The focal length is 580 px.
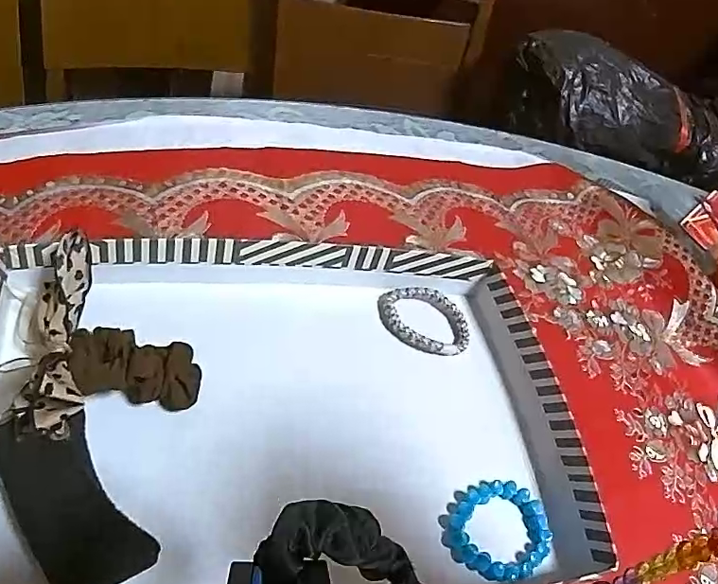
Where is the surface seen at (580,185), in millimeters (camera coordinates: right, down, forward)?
(237, -123, 590)

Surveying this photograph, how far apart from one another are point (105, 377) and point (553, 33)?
2.838 ft

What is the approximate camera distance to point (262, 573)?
10.7 centimetres

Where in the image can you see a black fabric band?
(78, 522)

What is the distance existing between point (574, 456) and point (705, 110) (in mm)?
967

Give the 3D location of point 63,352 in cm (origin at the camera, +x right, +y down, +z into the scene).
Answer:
(-14.6, 2.5, 26.2)

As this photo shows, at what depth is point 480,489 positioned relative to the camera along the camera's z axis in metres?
0.309

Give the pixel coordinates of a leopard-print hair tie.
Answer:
(61, 333)

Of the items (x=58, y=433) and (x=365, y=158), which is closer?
(x=58, y=433)

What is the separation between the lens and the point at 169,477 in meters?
0.268

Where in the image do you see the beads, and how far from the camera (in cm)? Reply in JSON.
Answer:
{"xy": [687, 556], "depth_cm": 13.8}

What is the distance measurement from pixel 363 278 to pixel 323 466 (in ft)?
0.469

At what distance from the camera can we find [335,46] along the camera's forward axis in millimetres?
875

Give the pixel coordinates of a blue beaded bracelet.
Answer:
(495, 533)

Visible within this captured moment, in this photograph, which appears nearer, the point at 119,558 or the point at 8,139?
the point at 119,558

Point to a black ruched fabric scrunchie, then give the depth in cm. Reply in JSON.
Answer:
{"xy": [357, 545], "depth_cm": 11.7}

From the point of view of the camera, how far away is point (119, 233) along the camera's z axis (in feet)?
1.266

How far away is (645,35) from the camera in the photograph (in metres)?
1.119

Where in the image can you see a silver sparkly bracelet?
(423, 323)

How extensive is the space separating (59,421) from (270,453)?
116 millimetres

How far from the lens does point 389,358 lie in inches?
14.36

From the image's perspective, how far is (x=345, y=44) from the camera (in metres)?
0.880

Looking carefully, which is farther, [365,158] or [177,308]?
[365,158]
